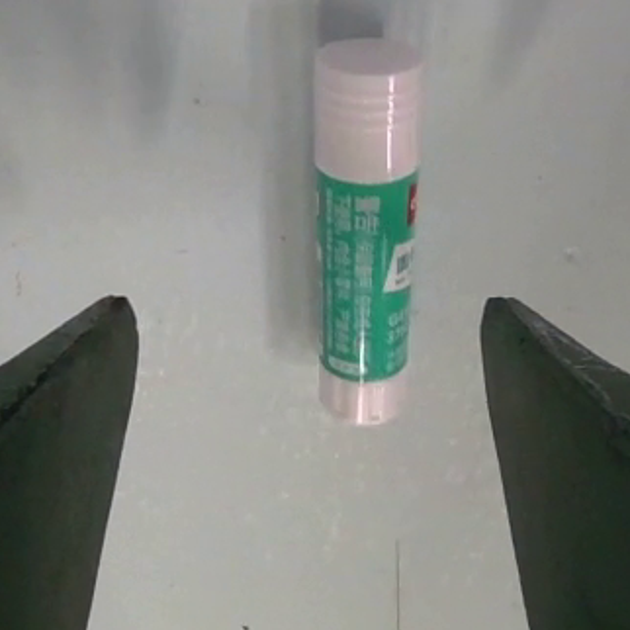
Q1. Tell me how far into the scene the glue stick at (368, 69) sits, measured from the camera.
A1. 0.146 m.

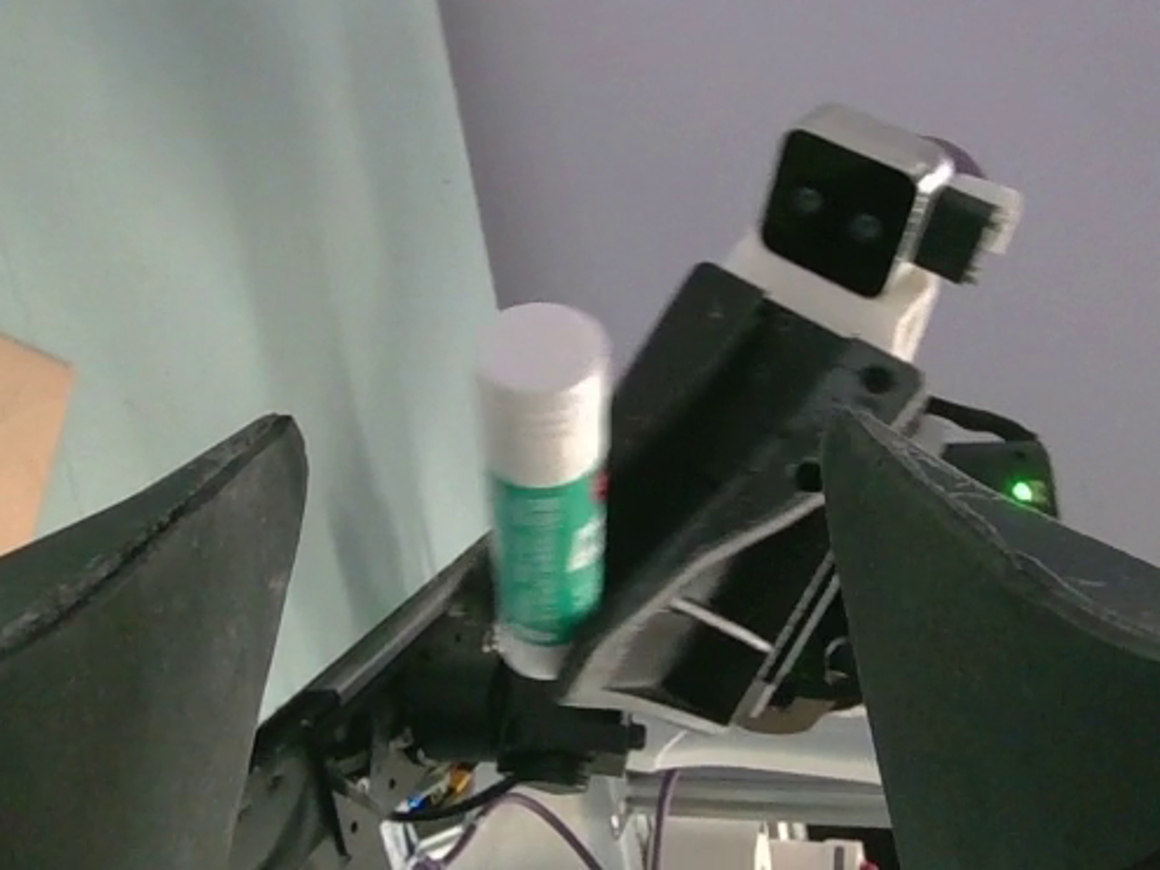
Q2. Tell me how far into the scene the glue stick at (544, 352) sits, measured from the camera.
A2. 0.149 m.

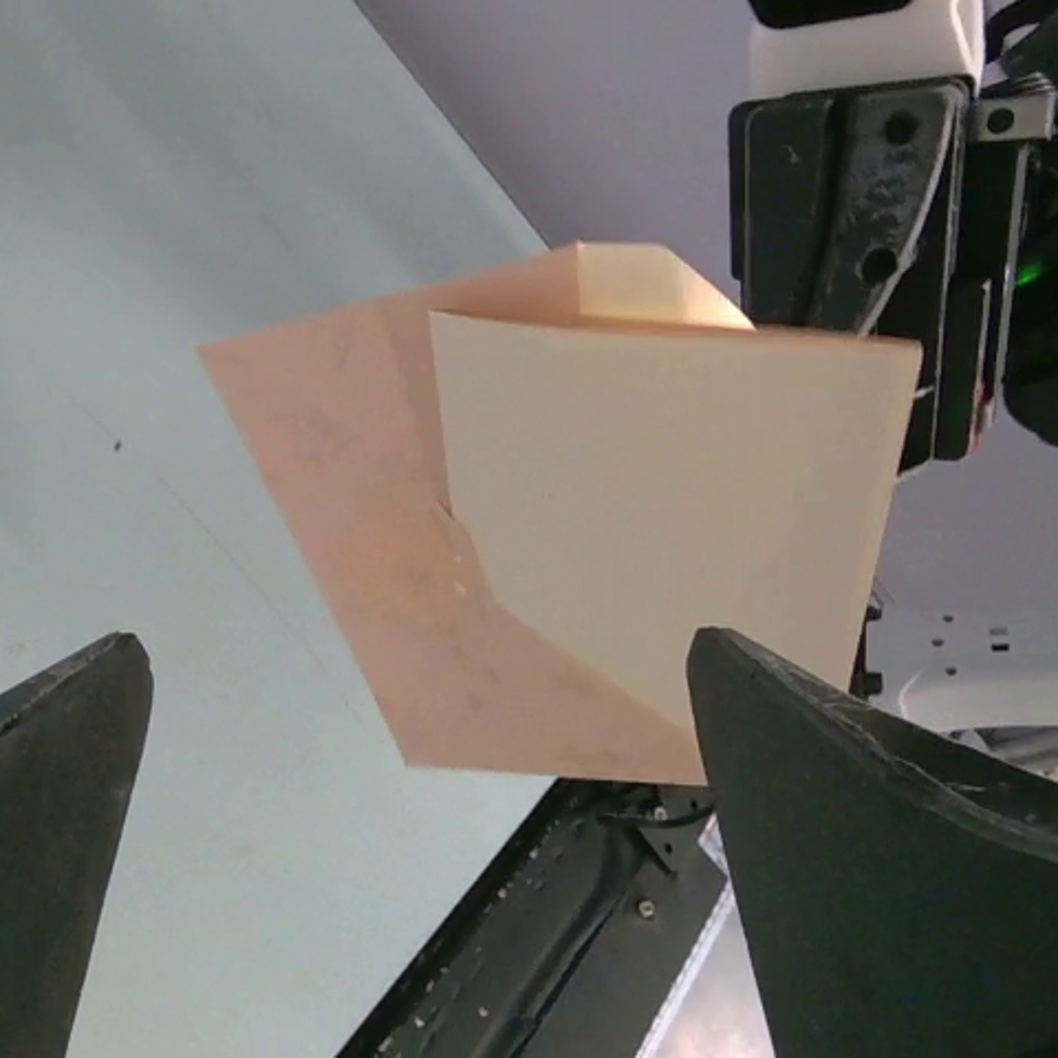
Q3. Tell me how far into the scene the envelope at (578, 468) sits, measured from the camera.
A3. 0.227 m.

